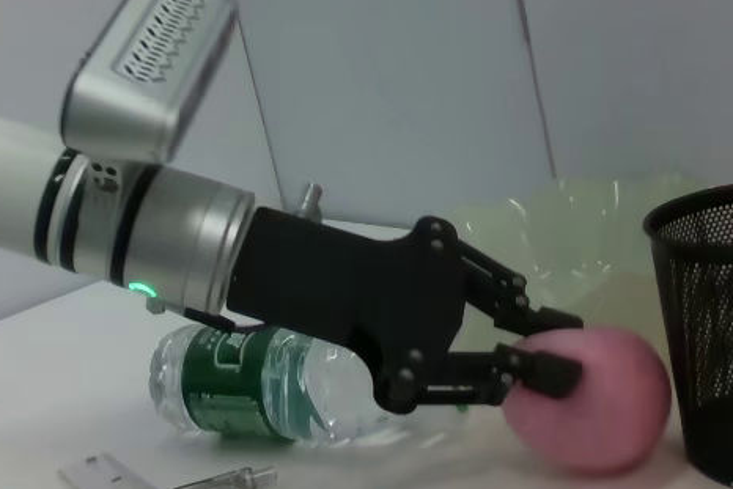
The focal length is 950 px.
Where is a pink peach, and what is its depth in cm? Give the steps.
Location: (590, 398)
Edge pixels: (568, 471), (609, 325)
Apparent size = √((609 − 568)² + (471 − 325)²) = 152 px
Actual size ≈ 6.6 cm
Depth = focal length × actual size / apparent size = 950 × 6.6 / 152 = 41.2 cm
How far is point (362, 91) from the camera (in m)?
0.857
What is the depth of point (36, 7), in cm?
89.6
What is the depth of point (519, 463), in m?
0.440
